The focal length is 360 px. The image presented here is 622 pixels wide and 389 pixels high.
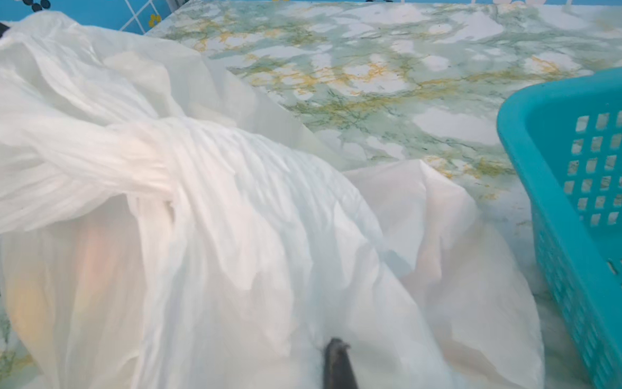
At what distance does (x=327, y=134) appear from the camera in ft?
1.164

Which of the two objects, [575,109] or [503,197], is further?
[503,197]

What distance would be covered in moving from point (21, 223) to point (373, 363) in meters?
0.129

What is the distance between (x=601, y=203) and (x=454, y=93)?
17.1 cm

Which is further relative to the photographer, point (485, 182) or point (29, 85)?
point (485, 182)

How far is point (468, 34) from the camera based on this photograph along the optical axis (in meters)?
0.413

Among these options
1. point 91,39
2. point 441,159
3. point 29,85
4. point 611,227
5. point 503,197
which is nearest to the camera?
point 29,85

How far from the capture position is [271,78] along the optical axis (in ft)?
1.445

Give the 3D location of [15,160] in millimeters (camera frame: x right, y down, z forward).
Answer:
(-103, -12, 126)

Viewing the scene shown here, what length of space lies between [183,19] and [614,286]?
0.677 m

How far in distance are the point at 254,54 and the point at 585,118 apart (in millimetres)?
403

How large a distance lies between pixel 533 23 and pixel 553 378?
378 mm

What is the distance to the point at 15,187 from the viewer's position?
0.127 metres

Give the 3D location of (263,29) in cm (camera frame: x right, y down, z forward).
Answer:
(-7.2, -24.1, 53.0)

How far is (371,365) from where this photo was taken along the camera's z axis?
115mm

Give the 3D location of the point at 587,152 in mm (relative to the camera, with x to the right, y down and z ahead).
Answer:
(160, -23, 200)

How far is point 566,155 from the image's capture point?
0.200m

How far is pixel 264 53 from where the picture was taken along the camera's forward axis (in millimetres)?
483

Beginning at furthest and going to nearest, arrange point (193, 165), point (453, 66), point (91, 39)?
point (453, 66) > point (91, 39) > point (193, 165)

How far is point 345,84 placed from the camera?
0.401 meters

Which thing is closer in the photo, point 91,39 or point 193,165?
point 193,165

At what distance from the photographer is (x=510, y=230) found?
10.06 inches
